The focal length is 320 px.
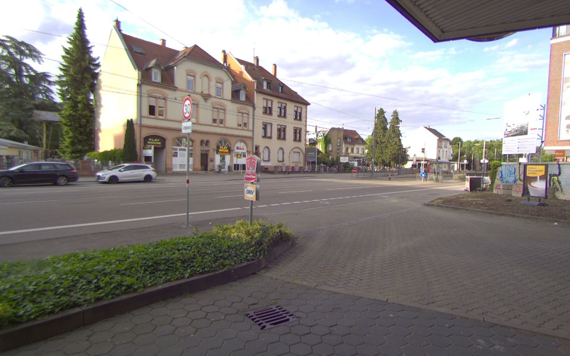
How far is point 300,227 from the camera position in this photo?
8.70 metres

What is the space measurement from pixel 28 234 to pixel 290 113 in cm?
4522

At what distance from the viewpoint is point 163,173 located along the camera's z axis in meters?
31.7

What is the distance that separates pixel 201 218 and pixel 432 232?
6347 millimetres

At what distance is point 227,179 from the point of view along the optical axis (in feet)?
90.9

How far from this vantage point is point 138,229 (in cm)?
775

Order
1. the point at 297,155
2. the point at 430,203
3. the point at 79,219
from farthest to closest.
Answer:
the point at 297,155 > the point at 430,203 > the point at 79,219

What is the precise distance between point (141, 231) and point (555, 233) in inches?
378

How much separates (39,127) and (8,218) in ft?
226

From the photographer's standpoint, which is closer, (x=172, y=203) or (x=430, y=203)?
(x=172, y=203)

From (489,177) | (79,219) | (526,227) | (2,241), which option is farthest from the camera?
(489,177)

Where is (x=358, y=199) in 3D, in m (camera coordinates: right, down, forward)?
(3.70, 1.03, 15.84)

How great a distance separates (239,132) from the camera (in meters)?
43.1

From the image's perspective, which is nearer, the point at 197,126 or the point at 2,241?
the point at 2,241

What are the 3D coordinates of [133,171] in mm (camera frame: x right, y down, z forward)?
(-12032, -519, 25402)

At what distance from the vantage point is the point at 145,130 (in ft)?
110

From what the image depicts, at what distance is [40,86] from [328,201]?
80.8 meters

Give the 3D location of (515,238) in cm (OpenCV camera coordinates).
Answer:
(507, 127, 683)

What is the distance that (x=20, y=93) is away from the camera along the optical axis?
67929 mm

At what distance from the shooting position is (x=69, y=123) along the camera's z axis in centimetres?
3990

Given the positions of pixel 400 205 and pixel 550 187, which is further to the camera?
pixel 550 187

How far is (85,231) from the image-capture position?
24.0 feet

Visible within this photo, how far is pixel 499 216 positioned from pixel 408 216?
8.95 feet
